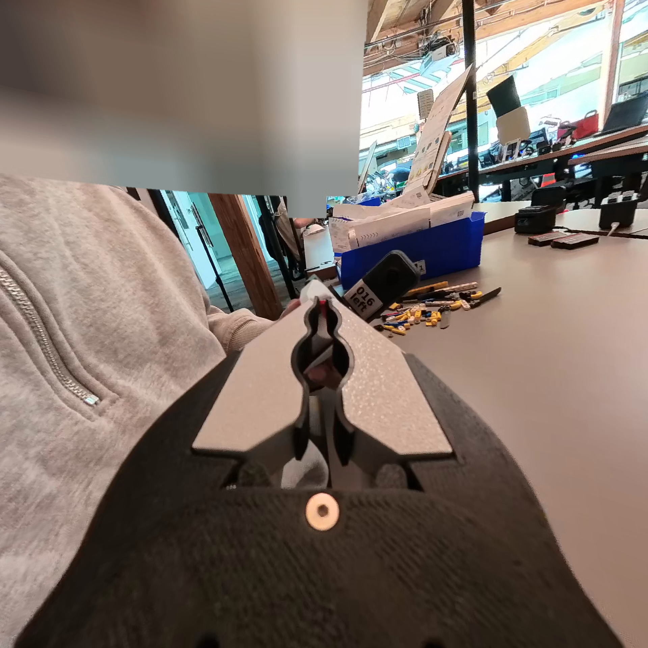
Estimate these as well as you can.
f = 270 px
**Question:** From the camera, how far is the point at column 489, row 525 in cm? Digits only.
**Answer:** 5.2

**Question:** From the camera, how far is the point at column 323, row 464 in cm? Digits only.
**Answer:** 22.4

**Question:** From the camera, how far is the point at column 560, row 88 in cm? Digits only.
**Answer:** 469.4

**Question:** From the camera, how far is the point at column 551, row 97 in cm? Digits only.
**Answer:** 476.0

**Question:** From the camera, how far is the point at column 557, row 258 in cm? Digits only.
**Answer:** 48.4

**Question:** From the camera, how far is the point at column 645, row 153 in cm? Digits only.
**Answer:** 157.7

